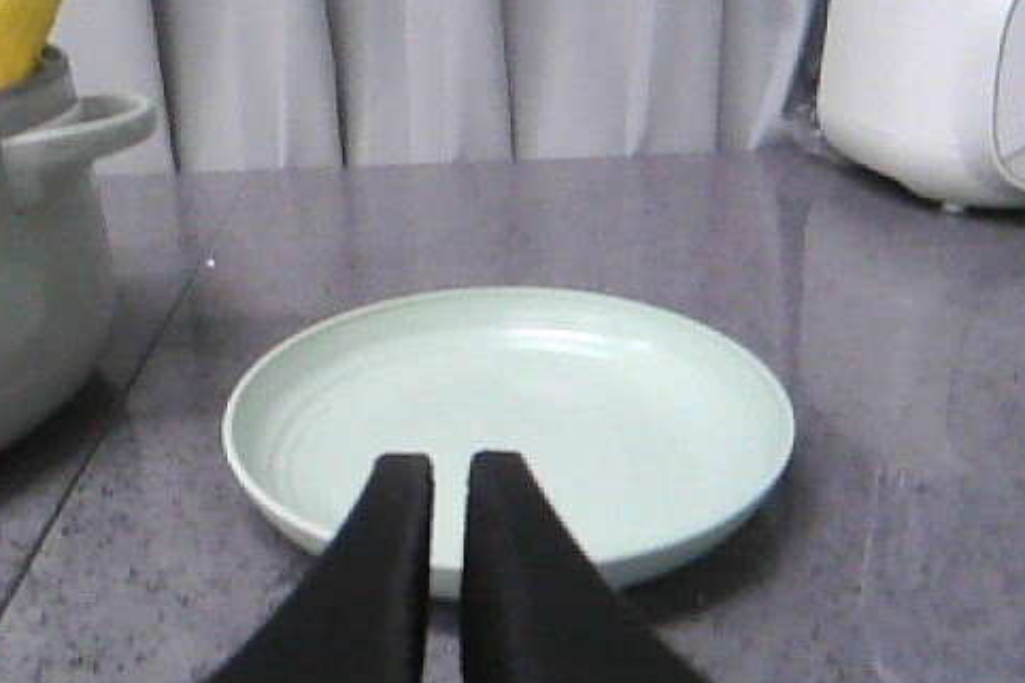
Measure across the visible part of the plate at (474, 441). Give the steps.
True size ≈ 18.7 cm
Opposite edges: (225, 457), (792, 421)
Apparent size = √((792 - 225)² + (457 - 421)²) = 568 px
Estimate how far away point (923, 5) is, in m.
0.603
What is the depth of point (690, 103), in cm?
78.7
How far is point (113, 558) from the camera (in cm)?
34.2
